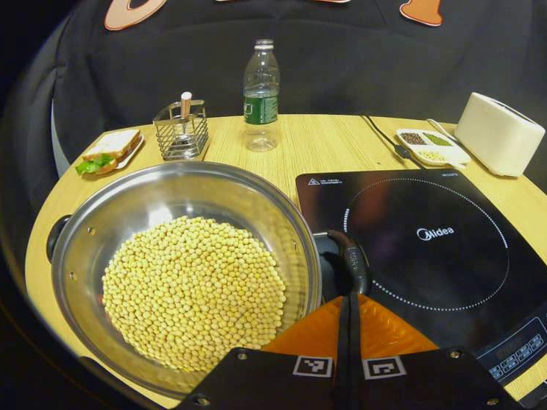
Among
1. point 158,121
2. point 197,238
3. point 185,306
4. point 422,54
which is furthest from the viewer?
point 422,54

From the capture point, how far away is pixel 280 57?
1.628ft

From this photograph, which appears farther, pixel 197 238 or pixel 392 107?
pixel 392 107

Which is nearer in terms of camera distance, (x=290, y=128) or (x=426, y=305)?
(x=426, y=305)

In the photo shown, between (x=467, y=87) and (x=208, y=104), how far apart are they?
83.5 cm

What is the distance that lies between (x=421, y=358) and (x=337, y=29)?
2.237ft

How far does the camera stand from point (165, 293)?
193mm

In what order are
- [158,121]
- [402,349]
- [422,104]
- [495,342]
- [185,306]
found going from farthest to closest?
1. [422,104]
2. [158,121]
3. [185,306]
4. [495,342]
5. [402,349]

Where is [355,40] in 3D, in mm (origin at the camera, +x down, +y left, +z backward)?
(-483, -175, -442)

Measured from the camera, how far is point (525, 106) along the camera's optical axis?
39.9 cm

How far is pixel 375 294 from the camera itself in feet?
0.50

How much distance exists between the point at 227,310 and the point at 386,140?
1.495ft

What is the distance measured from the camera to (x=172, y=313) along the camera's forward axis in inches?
7.00

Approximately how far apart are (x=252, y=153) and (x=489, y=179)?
463 millimetres

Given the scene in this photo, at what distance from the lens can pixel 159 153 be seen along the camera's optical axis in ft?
1.46

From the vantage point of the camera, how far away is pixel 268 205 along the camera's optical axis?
21.9 cm

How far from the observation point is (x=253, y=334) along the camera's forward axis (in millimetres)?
166

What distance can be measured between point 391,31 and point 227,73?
46.3 cm

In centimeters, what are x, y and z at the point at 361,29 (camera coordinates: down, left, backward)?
(-51.4, -18.2, -41.2)

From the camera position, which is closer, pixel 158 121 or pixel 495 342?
pixel 495 342

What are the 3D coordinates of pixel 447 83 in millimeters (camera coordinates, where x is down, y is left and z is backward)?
(-447, -522, -499)

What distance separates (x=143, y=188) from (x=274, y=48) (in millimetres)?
501

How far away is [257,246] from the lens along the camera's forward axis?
230mm
